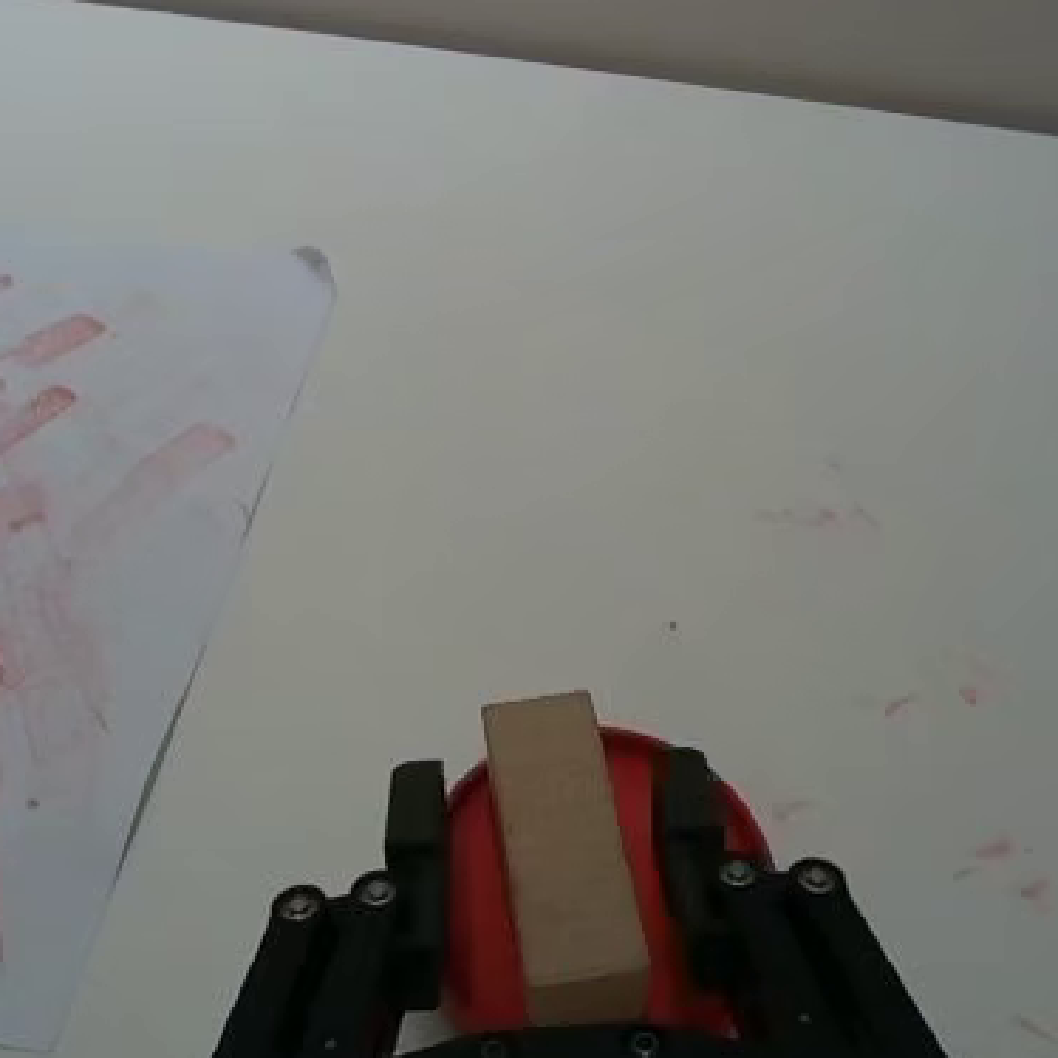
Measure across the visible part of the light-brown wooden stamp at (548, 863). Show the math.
True size ≈ 1.7 cm
Edge pixels: (506, 870), (623, 852)
Size in the image = sqrt((623 - 506)^2 + (870 - 852)^2) = 118 px
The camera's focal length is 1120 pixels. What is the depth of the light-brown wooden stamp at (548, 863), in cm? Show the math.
Distance from the camera = focal length * true size / size in the image = 1120 * 1.7 / 118 = 16.1 cm
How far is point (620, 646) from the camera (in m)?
0.245
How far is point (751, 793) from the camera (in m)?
0.223
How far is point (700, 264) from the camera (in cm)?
32.5
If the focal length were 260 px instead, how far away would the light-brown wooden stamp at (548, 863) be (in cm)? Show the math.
Distance from the camera = focal length * true size / size in the image = 260 * 1.7 / 118 = 3.7 cm
